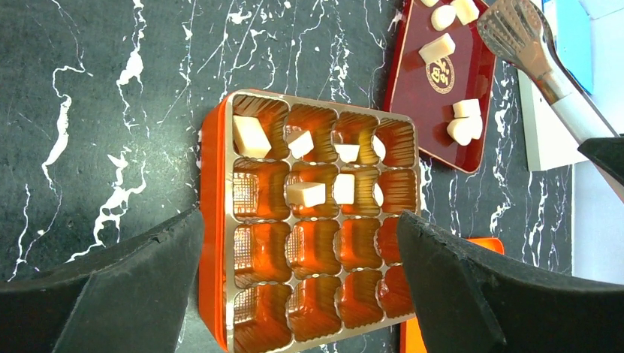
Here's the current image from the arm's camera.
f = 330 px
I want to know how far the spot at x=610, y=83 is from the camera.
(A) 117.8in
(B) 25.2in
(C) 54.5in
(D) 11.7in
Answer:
B
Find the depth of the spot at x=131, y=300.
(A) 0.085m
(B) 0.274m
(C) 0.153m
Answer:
A
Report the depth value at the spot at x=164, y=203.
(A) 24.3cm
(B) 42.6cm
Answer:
A
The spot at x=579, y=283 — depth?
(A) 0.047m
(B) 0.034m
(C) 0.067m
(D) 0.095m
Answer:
C
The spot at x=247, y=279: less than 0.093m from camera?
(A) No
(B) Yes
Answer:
A
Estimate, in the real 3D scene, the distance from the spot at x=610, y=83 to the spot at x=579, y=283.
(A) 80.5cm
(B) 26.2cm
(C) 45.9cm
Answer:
A
